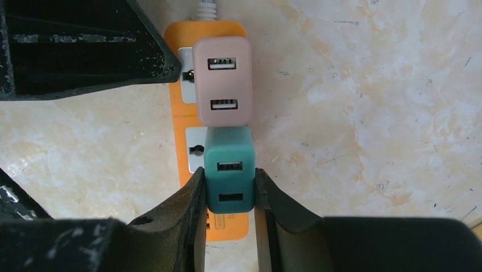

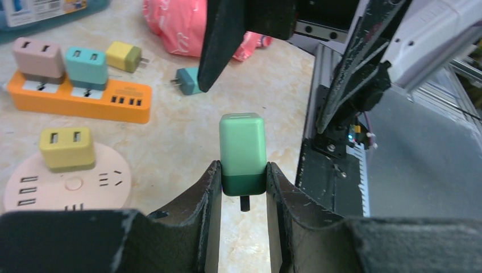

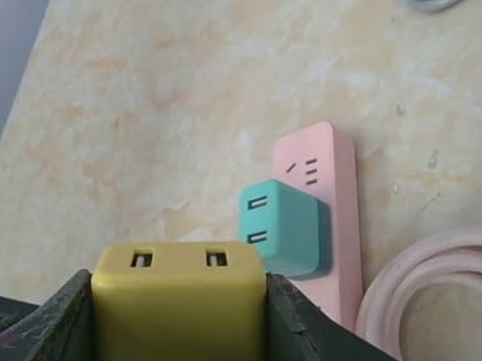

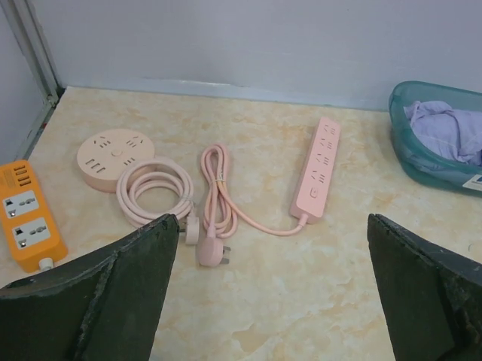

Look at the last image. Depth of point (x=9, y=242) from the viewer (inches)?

15.5 in

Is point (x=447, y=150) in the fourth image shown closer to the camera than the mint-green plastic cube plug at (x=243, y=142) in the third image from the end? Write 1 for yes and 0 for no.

0

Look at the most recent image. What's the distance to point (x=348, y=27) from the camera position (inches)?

23.2 in

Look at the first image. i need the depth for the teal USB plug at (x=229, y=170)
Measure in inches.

4.8 in

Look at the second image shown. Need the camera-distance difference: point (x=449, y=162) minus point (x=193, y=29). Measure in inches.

6.0 in

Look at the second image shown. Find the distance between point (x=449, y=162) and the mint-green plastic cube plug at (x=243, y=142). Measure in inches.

25.8 in

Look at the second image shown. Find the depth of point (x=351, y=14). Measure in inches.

7.1 in

